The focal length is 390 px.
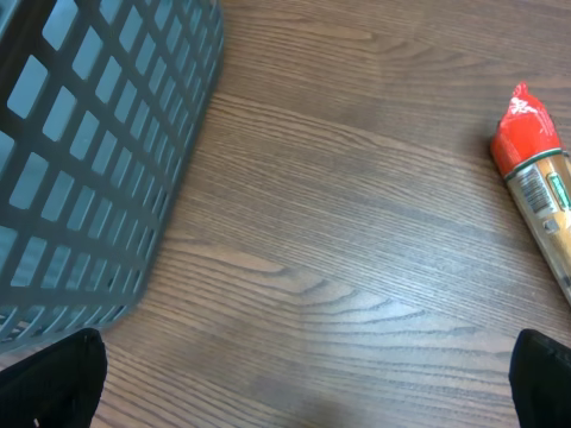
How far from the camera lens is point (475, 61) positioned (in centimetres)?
41.2

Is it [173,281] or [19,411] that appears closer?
[19,411]

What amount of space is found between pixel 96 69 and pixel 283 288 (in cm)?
23.5

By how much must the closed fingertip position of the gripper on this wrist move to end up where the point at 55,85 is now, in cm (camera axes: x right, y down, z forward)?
(-10.9, -9.3, 8.6)

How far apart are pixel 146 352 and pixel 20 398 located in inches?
12.45

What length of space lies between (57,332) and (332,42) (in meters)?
0.38

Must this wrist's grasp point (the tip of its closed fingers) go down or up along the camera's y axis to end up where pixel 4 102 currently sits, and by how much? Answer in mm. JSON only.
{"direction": "up", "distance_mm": 77}

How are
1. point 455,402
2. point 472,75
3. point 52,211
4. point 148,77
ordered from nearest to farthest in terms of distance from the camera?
point 52,211 → point 148,77 → point 455,402 → point 472,75

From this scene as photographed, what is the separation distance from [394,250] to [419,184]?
72 millimetres

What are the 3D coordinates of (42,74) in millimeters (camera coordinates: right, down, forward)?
(-107, -61, 173)

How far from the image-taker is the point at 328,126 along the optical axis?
0.41 metres

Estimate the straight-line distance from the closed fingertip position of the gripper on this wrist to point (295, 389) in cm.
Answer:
27.1

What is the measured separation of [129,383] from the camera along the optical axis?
0.36 metres

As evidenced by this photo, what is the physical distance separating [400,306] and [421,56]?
27.2cm

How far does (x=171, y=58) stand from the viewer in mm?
295

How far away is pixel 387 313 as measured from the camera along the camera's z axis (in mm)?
347

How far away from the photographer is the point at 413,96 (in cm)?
40.7

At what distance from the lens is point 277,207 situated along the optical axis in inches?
15.23

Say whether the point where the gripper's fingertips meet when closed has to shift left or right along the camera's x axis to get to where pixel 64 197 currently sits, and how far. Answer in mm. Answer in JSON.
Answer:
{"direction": "left", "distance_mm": 121}

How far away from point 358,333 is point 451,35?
1.119ft

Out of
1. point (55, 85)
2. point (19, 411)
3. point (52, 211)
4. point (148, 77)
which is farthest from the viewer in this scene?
point (148, 77)

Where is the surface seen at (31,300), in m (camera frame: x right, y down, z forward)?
(-0.133, 0.045, 0.207)

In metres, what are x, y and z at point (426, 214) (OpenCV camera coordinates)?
(0.137, 0.001, 0.369)

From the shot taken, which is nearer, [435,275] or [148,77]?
[148,77]

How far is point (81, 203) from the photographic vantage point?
9.00 inches

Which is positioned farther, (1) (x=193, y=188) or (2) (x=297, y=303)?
(1) (x=193, y=188)

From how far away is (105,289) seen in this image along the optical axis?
0.28 meters
